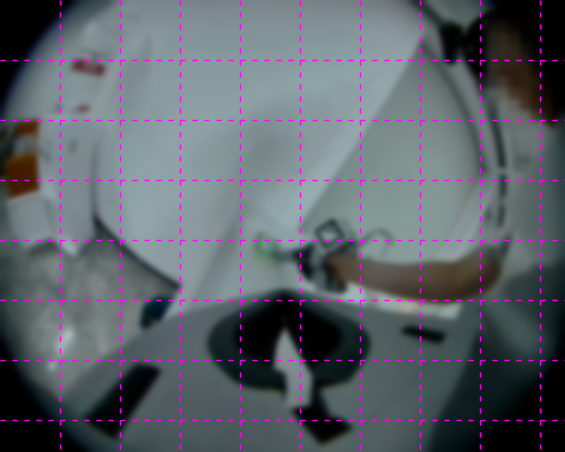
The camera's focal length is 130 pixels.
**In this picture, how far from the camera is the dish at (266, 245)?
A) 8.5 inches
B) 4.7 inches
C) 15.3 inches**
C

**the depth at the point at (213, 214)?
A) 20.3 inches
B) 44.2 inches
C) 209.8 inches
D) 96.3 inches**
A

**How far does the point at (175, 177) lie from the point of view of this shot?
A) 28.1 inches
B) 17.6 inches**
B

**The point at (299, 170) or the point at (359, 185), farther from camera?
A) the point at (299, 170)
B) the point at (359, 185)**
B

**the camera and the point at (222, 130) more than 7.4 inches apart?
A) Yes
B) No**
A

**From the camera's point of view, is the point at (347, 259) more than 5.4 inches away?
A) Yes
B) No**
A

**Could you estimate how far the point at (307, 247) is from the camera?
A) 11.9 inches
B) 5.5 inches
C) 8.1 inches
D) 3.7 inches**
A

